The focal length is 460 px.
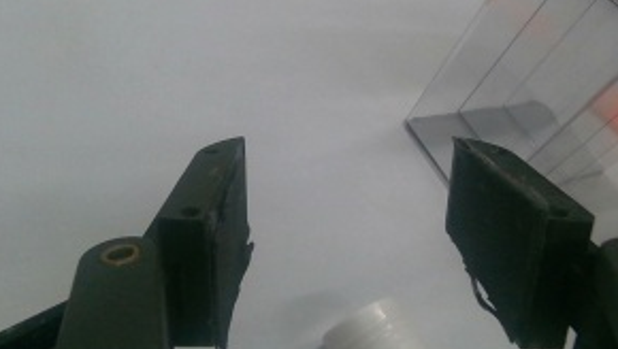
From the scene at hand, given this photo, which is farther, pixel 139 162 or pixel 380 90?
pixel 380 90

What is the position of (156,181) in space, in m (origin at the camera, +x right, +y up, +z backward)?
(-0.055, -0.003, -0.166)

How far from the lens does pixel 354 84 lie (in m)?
0.249

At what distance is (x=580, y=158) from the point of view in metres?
0.224

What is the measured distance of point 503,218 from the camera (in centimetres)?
7.4

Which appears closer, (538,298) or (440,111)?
(538,298)

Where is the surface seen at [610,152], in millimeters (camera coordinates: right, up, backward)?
(156, 12, -240)

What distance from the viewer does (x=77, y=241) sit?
0.143 metres

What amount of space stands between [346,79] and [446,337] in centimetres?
13.9

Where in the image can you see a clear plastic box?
(565, 84)

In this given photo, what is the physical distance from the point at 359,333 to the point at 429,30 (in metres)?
0.248

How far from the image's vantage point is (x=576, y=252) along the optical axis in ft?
0.208

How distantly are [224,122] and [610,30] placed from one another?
0.477ft

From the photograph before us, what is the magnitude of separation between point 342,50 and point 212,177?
8.15 inches

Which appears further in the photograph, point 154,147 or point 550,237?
point 154,147

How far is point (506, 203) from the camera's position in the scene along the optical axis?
0.073 meters

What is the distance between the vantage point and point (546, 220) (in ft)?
0.203

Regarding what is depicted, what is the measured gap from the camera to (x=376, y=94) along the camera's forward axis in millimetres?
249
